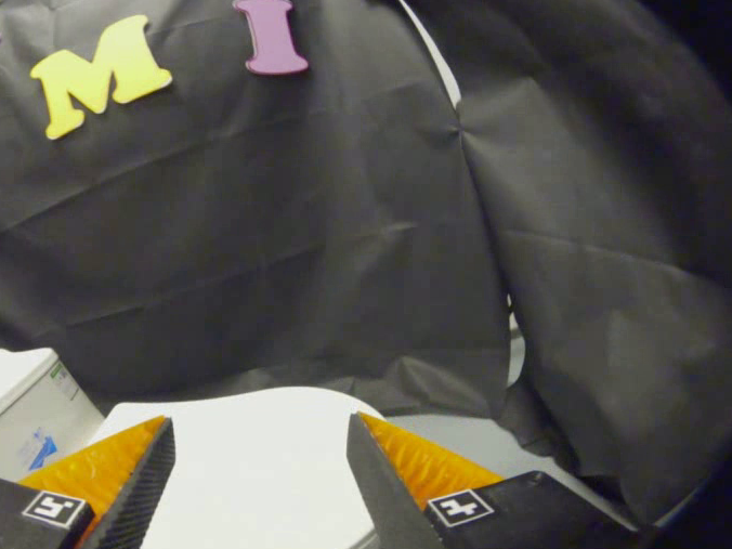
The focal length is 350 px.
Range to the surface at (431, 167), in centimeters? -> 85.5 centimeters.
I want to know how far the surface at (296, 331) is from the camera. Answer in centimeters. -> 102.5 centimeters.
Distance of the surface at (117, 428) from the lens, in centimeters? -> 38.6 centimeters.
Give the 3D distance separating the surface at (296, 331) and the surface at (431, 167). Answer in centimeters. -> 66.3 centimeters.
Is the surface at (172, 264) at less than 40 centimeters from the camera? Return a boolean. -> False
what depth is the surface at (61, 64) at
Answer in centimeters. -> 50.7 centimeters.
